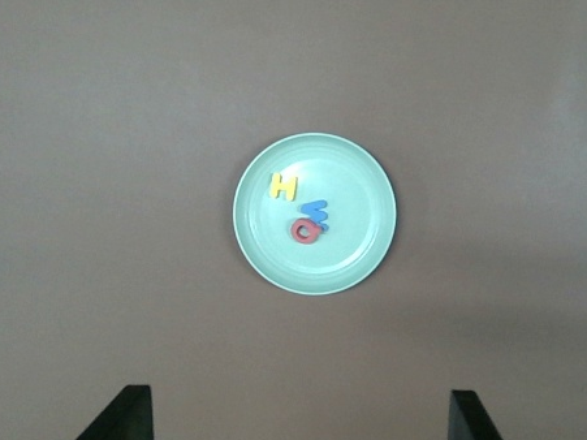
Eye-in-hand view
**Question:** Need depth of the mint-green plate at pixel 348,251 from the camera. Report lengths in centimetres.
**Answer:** 63.8 cm

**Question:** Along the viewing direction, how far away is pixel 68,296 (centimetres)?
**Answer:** 68.0 cm

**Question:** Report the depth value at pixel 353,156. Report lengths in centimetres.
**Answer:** 62.0 cm

